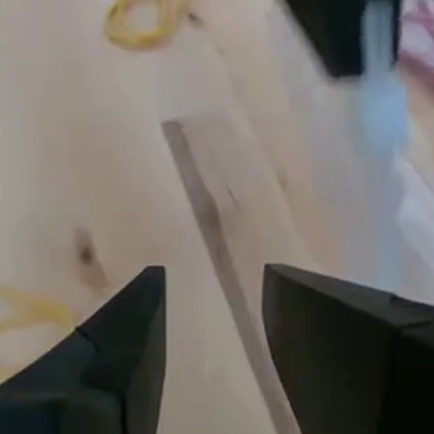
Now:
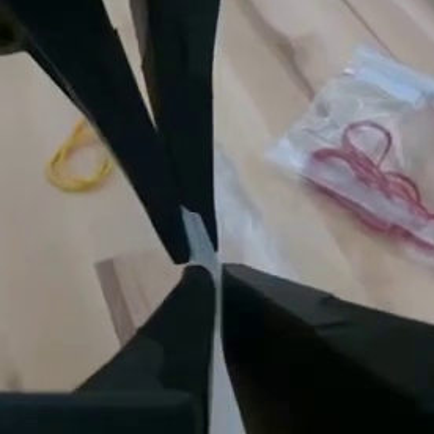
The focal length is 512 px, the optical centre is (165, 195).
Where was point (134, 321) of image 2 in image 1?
[205, 187]
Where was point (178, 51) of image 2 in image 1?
moved
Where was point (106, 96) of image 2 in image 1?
moved
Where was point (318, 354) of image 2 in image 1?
on the gripper
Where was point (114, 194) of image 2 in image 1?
[179, 51]
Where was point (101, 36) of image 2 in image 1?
moved
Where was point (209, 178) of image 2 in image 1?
moved
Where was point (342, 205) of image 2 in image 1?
[420, 73]
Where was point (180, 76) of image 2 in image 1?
moved
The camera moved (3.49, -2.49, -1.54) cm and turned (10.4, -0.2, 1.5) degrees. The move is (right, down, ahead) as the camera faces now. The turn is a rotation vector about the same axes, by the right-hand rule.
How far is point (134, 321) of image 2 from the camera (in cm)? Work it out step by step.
Match in image 1: (205, 187)
Lens distortion: small
With the camera's turn undone = (205, 187) rotated by (-10.4, 0.2, -1.5) degrees = (208, 280)
Disparity in x = 208 - 134 = 74 px
Pixels from centre = 208 - 165 = 43 px
Depth = (focal length * move right - pixels from centre * move ahead) / disparity = (512 * 3.49 - 43 * (-1.54)) / 74 = (1786.88 - (-66.22)) / 74 = 1853.1 / 74 = 25.0 cm
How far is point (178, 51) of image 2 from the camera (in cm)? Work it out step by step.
Match in image 1: it moved, so can't triangulate
Depth by eye ≈ 10.8 cm
